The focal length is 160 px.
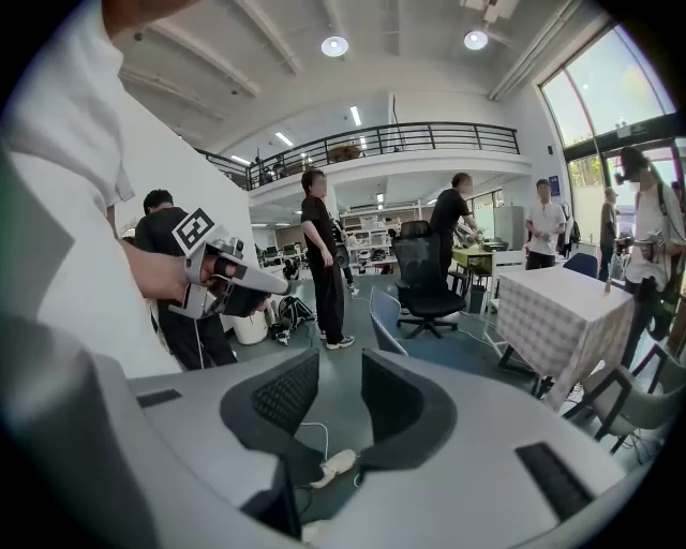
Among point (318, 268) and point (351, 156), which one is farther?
point (351, 156)

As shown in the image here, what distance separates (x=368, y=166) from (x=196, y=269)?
3894 mm

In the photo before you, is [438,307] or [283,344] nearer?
[438,307]

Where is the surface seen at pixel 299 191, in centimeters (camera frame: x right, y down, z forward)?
(-108.7, -208.9, 384.4)

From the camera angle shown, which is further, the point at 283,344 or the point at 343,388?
the point at 283,344

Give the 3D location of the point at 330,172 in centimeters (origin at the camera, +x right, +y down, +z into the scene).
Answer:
(-25.8, -229.5, 335.2)

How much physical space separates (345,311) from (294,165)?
4.19 metres

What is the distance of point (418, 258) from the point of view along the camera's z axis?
1.53m

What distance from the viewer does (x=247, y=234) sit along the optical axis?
91.81 inches

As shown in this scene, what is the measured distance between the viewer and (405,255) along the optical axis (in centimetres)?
154.8

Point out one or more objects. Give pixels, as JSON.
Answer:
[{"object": "shoe", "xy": [334, 464]}]

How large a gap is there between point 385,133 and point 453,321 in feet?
13.54

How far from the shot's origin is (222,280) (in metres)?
0.21

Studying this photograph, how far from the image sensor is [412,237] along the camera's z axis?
1.53 metres

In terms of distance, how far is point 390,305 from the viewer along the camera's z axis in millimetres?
840

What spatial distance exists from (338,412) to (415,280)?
4.340ft

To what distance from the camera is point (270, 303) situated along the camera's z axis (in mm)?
2022

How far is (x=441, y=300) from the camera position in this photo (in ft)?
4.22
